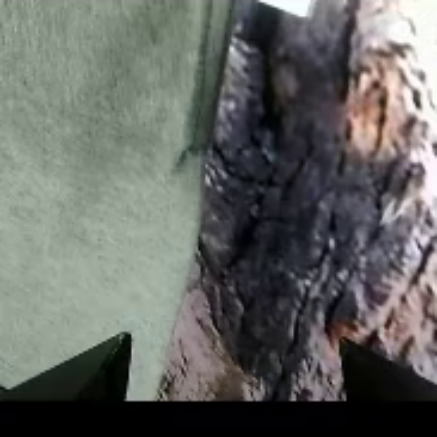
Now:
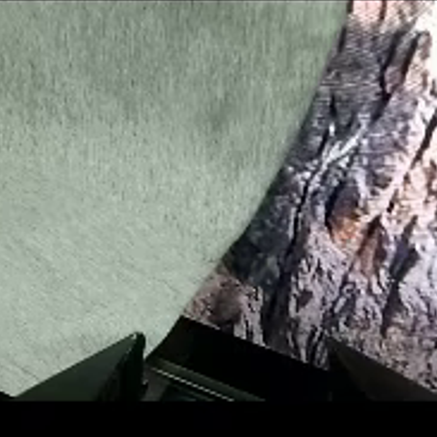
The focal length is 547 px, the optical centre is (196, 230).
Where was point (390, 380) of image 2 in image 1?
on the gripper
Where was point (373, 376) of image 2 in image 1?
on the gripper
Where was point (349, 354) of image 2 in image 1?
on the gripper
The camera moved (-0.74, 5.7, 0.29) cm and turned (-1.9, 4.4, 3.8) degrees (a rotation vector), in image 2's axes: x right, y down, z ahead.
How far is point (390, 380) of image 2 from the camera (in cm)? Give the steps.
Same point in image 1: it moves with the camera, so can't triangulate
Depth ≈ 14.8 cm
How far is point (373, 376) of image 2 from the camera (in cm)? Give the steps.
Same point in image 1: it moves with the camera, so can't triangulate
Depth ≈ 15.2 cm
